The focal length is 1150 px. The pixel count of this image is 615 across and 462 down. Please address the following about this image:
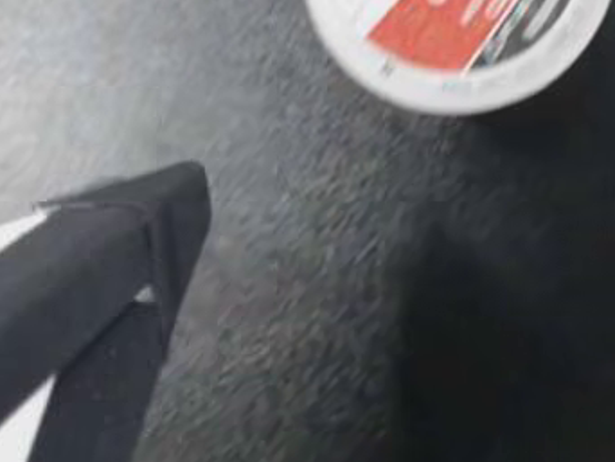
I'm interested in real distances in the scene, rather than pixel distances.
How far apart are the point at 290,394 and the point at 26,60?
0.09 metres

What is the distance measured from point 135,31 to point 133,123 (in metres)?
0.02

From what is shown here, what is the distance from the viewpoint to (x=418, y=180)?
8.65 inches

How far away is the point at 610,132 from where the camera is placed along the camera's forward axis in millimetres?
214

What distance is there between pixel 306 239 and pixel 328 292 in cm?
1.1

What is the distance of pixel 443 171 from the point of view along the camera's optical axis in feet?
0.72

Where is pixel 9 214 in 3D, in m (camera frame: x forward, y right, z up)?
(0.232, -0.059, 0.003)

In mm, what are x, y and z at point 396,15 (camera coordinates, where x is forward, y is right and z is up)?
(181, 14, 34)

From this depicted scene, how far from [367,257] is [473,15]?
0.195 feet

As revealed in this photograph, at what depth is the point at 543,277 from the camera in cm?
21.6

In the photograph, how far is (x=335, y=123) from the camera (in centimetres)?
22.2

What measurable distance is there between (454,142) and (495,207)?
15 millimetres

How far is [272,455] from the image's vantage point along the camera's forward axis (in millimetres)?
224

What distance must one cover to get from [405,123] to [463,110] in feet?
0.14

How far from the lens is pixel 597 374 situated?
0.21 m

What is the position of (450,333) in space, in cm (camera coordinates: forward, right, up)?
(21.9, 2.7, -2.0)

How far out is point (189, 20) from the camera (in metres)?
0.23

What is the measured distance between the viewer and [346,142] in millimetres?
222
